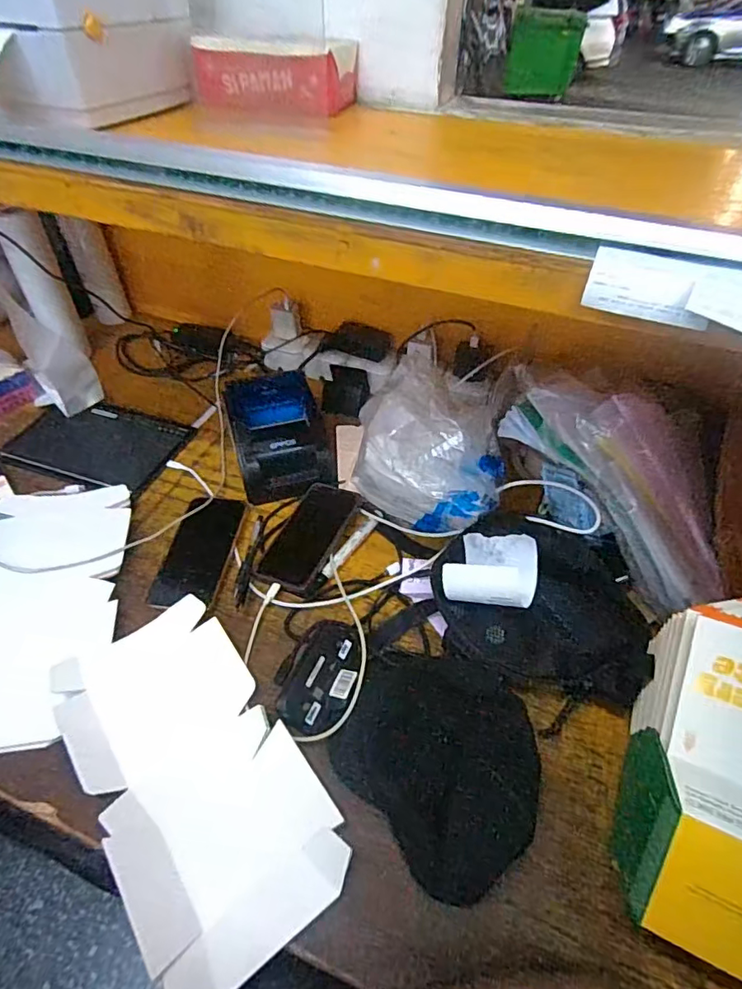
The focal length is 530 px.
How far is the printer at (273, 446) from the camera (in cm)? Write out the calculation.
Opposite edges: (267, 374), (296, 498)
Real size ≈ 18.0 cm
Size in pixels = √((296 - 267)² + (498 - 374)²) = 127 px
Distance from the camera = focal length × real size / size in pixels = 530 × 18.0 / 127 = 75.1 cm
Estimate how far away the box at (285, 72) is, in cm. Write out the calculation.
Opposite edges: (193, 74), (357, 80)
Real size ≈ 20.3 cm
Size in pixels = √((357 - 193)² + (80 - 74)²) = 164 px
Distance from the camera = focal length × real size / size in pixels = 530 × 20.3 / 164 = 65.6 cm
